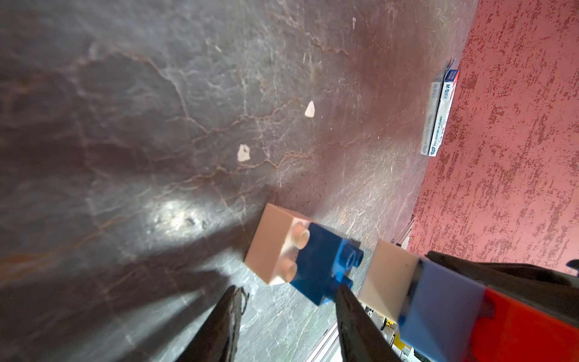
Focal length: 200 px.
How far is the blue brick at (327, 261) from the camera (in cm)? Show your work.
Real size ≈ 3.3 cm
Endpoints: (312, 301), (338, 236)
Apparent size = √((338 − 312)² + (301 − 236)²) = 70 px
Distance = focal length × real size ÷ apparent size = 200 × 3.3 ÷ 70 = 9.4 cm
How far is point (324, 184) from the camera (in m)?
0.15
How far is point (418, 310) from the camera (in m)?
0.08
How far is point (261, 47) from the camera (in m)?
0.08
